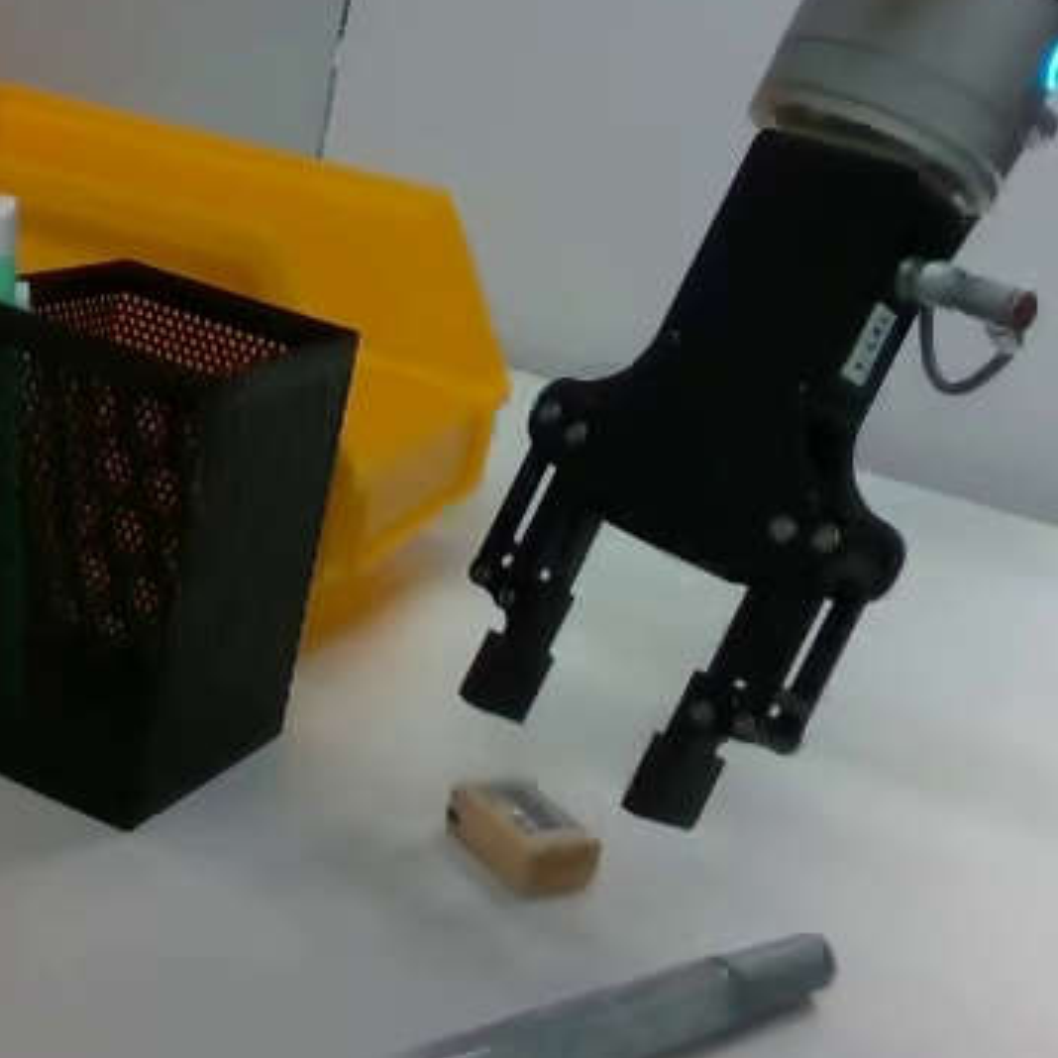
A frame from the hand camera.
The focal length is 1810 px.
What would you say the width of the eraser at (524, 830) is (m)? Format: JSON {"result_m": 0.022}
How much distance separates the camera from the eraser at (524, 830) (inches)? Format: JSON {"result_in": 16.2}
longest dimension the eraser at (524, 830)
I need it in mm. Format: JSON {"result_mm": 35}
